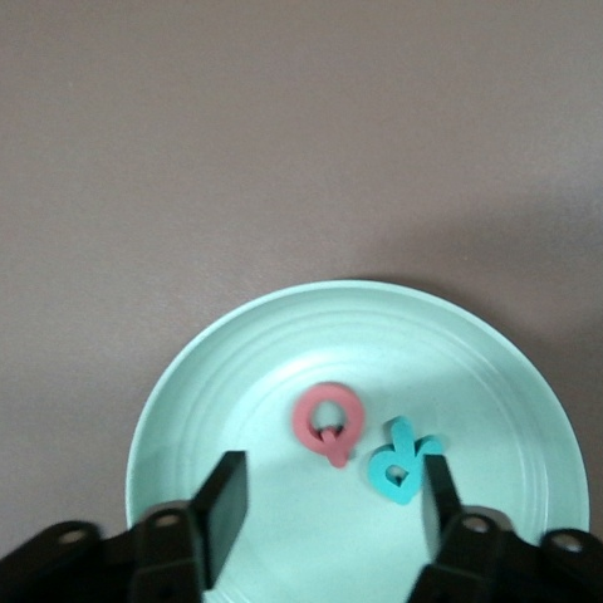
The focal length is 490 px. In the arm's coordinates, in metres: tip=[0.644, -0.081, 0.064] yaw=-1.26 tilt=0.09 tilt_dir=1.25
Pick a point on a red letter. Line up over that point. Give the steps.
Red letter: pixel (331, 422)
Going straight down, the gripper lands at: (351, 438)
Gap right in the image: about -0.011 m
Gap up in the image: about 0.006 m
Image right, in the arm's axes = (cos(yaw), sin(yaw)) = (cos(-1.26), sin(-1.26)) = (0.306, -0.952)
Image up, in the arm's axes = (-sin(yaw), cos(yaw)) = (0.952, 0.306)
Move = gap right * image right + gap up * image up = -0.011 * (0.306, -0.952) + 0.006 * (0.952, 0.306) = (0.002, 0.012) m
New position = tip + move = (0.644, -0.081) + (0.002, 0.012) = (0.646, -0.069) m
Distance to move = sqrt(0.002^2 + 0.012^2) = 0.012 m
Lined up before moving (within 0.02 m)? 0.012 < 0.02, so yes
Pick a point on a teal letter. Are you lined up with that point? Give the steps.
Teal letter: pixel (400, 465)
Going straight down, the gripper lands at: (351, 438)
Gap right in the image: about 0.021 m
Gap up in the image: about -0.012 m
Image right, in the arm's axes = (cos(yaw), sin(yaw)) = (cos(-1.26), sin(-1.26)) = (0.306, -0.952)
Image up, in the arm's axes = (-sin(yaw), cos(yaw)) = (0.952, 0.306)
Move = gap right * image right + gap up * image up = 0.021 * (0.306, -0.952) + (-0.012) * (0.952, 0.306) = (-0.005, -0.024) m
New position = tip + move = (0.644, -0.081) + (-0.005, -0.024) = (0.639, -0.105) m
Distance to move = sqrt((-0.005)^2 + (-0.024)^2) = 0.025 m
Lined up (within 0.02 m)? 0.025 >= 0.02, so no
